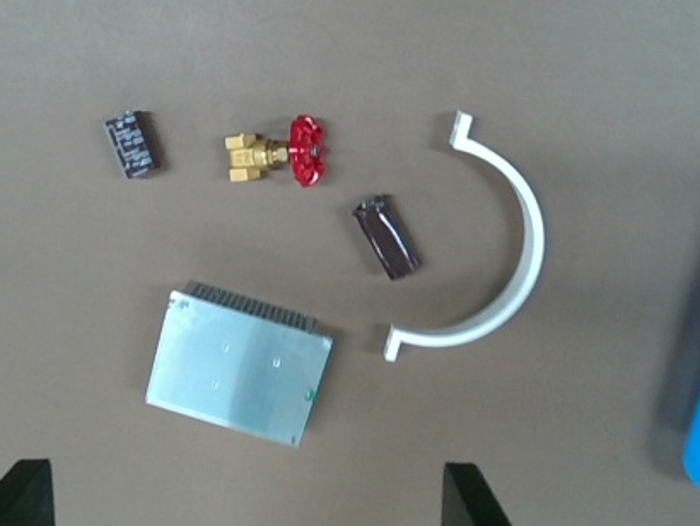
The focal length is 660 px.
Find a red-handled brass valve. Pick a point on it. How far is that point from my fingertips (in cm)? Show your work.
Where the fingertips would meet: at (247, 498), depth ≈ 16.4 cm
Red-handled brass valve: at (255, 154), depth ≈ 49.0 cm
Forward = object depth - fingertip depth = 49.0 - 16.4 = 32.6 cm
Right of the fingertips ≈ -1.5 cm
Down from the fingertips ≈ -13.1 cm
Total distance = √(forward² + right² + down²) = √(32.6² + (-1.5)² + (-13.1)²) = 35.2 cm
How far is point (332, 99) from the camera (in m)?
0.500
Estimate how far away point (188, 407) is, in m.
0.532
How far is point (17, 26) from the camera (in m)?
0.504
